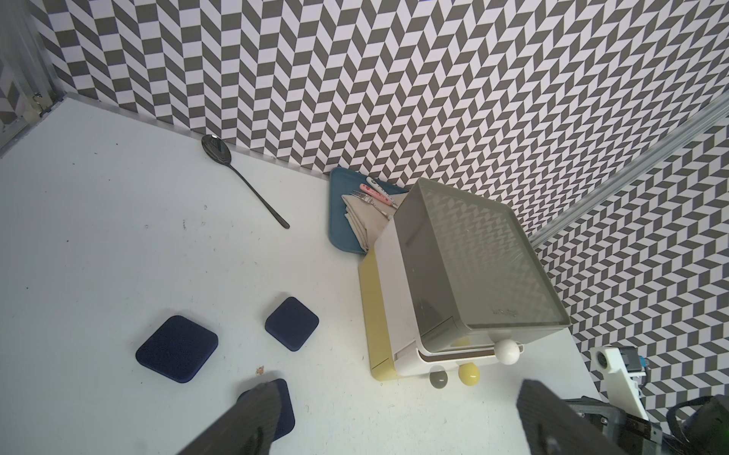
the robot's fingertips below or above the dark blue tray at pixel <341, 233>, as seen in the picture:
below
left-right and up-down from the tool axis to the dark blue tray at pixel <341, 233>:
left by 8.8 centimetres, down by 12.1 centimetres
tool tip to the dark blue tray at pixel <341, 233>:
42.0 centimetres
